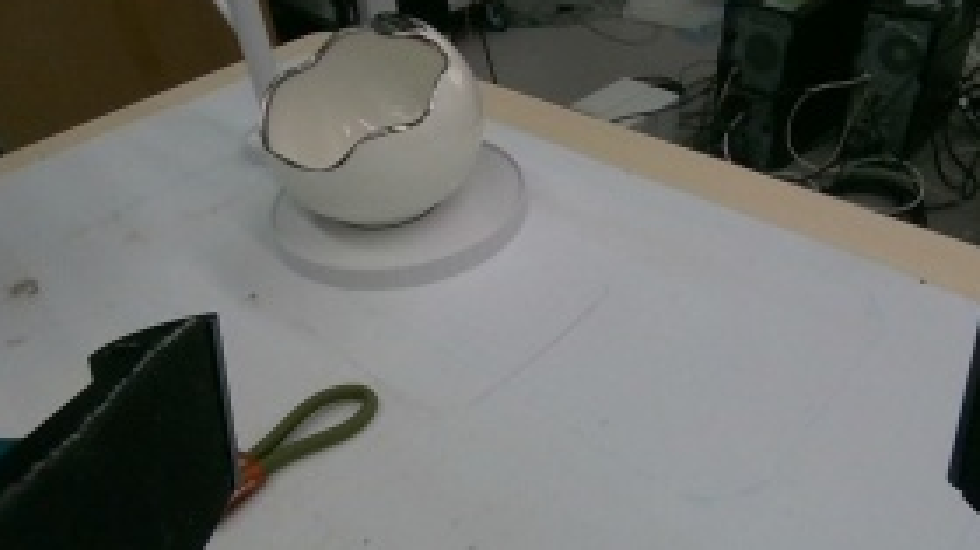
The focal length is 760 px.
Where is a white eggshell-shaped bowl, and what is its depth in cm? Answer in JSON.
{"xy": [334, 110], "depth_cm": 49.3}
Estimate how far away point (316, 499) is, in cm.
33.4
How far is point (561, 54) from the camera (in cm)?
238.8
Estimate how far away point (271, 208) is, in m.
0.528
